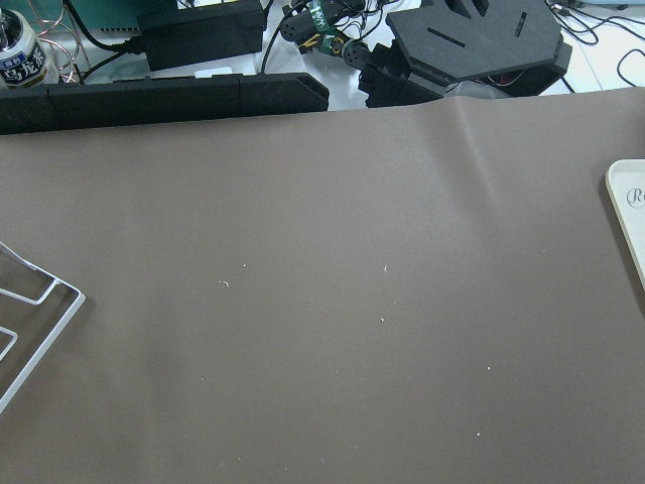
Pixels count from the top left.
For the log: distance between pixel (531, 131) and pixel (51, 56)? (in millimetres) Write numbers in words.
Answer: five hundred sixty-three millimetres
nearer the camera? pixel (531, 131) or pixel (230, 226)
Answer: pixel (230, 226)
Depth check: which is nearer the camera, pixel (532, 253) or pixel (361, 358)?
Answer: pixel (361, 358)
